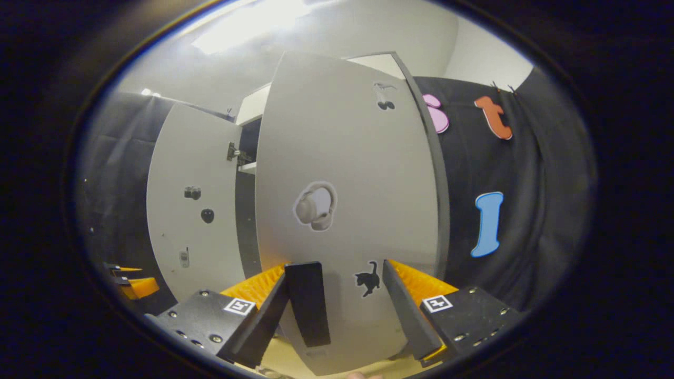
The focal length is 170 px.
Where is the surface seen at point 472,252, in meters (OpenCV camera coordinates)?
(0.521, 0.261, 0.450)

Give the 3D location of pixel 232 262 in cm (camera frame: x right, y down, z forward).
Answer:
(-27.2, 20.8, 34.2)

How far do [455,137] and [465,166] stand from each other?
13.6cm

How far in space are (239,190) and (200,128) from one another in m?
0.223

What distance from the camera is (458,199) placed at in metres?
0.493

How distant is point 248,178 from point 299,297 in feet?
1.415

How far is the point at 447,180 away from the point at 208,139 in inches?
29.77

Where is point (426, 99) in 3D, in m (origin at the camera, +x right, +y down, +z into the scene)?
(0.393, -0.462, 0.549)

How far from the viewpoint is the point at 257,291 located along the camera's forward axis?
0.292ft

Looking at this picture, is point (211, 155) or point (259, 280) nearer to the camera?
point (259, 280)

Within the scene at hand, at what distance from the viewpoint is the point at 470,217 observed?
1.541 feet

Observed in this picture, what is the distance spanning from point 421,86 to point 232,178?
0.899 metres

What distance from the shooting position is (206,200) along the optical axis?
30.5 cm

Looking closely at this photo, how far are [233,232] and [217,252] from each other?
8.1 centimetres

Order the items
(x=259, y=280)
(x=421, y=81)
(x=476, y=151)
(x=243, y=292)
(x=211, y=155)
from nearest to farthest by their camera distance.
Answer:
(x=243, y=292) < (x=259, y=280) < (x=211, y=155) < (x=476, y=151) < (x=421, y=81)

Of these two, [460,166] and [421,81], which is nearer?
[460,166]

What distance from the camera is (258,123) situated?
419 mm

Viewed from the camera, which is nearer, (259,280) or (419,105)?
(259,280)

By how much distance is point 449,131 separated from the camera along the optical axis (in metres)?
0.512

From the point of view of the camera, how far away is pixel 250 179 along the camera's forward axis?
458 millimetres

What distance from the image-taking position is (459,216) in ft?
1.595

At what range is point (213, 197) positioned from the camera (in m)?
0.325

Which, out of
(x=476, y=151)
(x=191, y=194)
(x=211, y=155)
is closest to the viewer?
(x=191, y=194)
